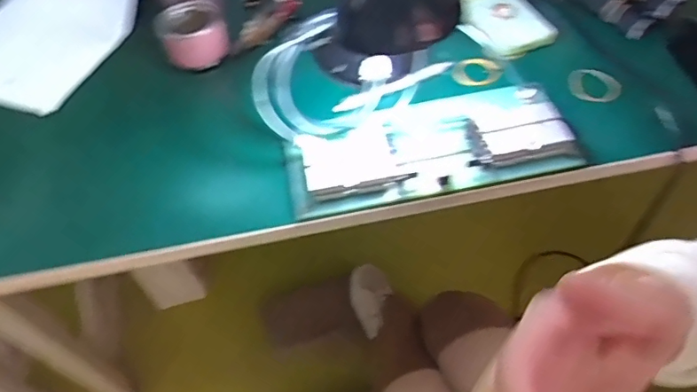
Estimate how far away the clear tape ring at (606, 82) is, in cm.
58.4
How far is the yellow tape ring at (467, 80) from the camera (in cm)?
60.8
